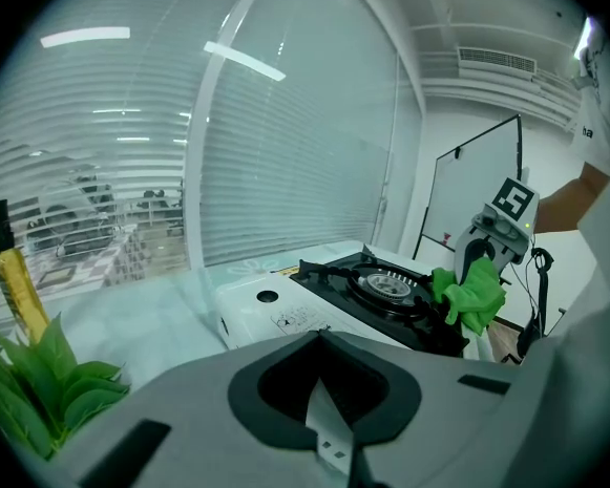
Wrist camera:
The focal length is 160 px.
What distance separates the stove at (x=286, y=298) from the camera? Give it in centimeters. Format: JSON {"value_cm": 16.1}
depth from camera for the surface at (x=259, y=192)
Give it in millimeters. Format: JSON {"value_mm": 452}
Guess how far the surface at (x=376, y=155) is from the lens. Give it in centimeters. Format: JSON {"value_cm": 84.9}
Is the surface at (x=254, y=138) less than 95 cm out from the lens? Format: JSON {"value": true}
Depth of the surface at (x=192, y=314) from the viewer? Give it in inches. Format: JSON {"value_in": 8.3}
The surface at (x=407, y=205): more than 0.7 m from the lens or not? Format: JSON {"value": true}
